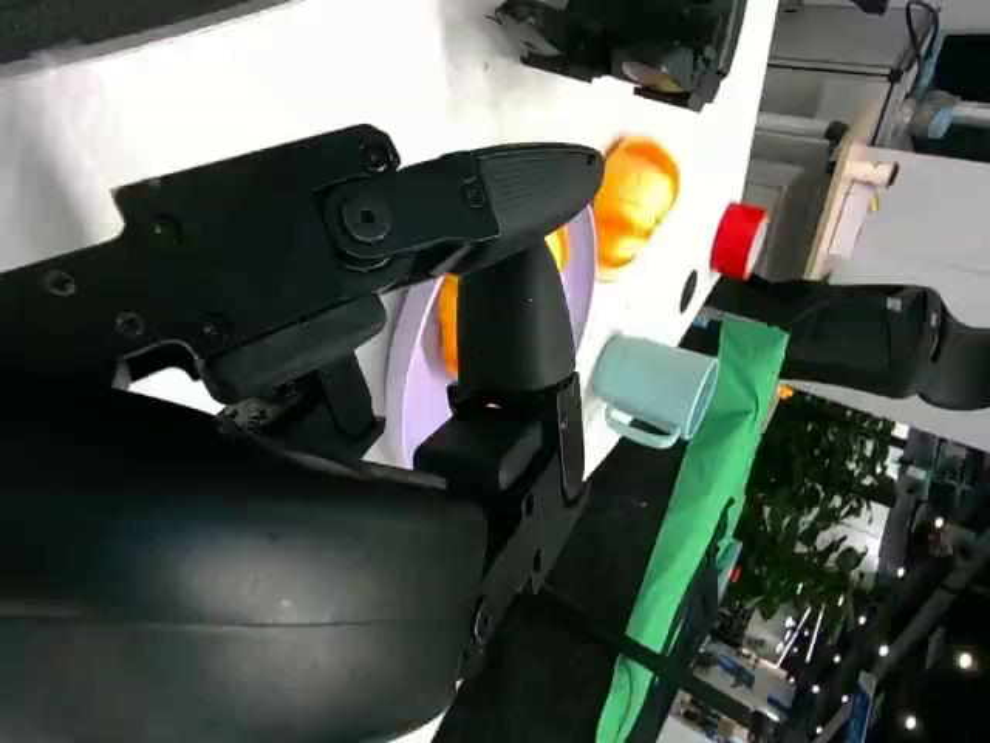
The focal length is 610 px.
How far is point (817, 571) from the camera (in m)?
4.111
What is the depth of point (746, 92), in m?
0.689
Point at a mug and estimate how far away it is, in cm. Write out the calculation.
Pixel: (653, 387)
Edges: (590, 377), (706, 409)
Size in the image = √((706 - 590)² + (409 - 377)²) = 120 px
Real size ≈ 11.6 cm
Depth = focal length × real size / size in the image = 610 × 11.6 / 120 = 59.0 cm
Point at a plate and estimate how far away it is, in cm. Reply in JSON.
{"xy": [404, 387], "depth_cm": 26.8}
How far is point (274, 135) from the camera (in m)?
0.196
